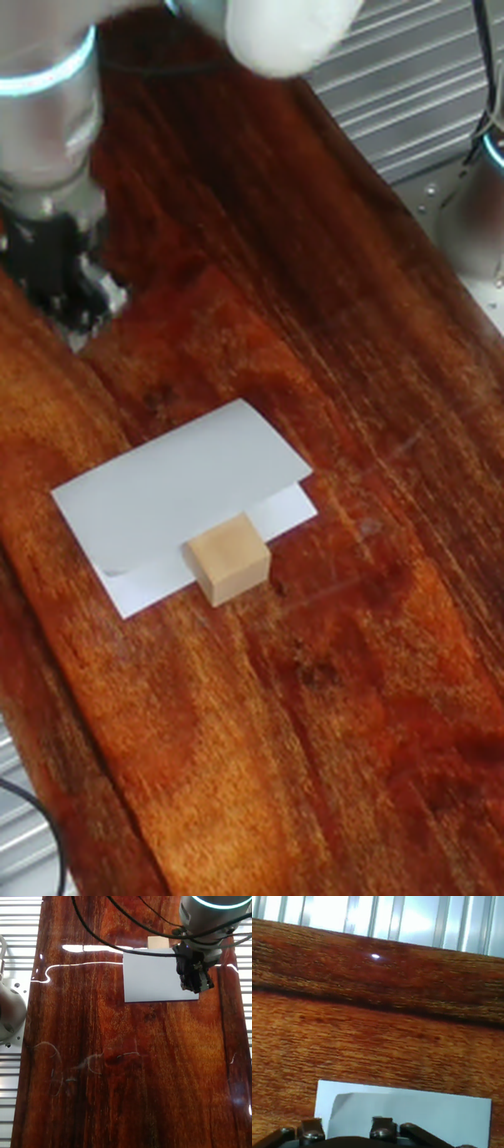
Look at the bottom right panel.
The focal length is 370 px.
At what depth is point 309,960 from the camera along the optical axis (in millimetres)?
322

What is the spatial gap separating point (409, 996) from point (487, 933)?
0.295ft

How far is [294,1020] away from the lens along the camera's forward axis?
1.048ft

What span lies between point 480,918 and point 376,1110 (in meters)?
0.194

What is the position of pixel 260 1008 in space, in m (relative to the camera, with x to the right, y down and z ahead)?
(-0.103, -0.012, 0.317)

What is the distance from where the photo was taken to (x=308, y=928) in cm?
32.3

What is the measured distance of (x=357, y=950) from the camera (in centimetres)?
32.6

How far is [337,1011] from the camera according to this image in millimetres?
323

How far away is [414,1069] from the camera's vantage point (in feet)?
1.077

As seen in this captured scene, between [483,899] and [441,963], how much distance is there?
6.9 cm

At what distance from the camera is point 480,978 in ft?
1.101

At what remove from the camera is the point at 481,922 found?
33.8cm

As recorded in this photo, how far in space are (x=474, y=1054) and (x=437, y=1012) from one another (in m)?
0.050

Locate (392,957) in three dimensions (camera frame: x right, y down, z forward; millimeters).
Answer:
(13, -57, 329)

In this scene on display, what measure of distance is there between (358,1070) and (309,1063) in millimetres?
43

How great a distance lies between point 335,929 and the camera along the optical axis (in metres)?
0.326

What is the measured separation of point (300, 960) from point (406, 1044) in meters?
0.120

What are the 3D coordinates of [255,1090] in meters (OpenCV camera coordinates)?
(-0.107, 0.060, 0.315)
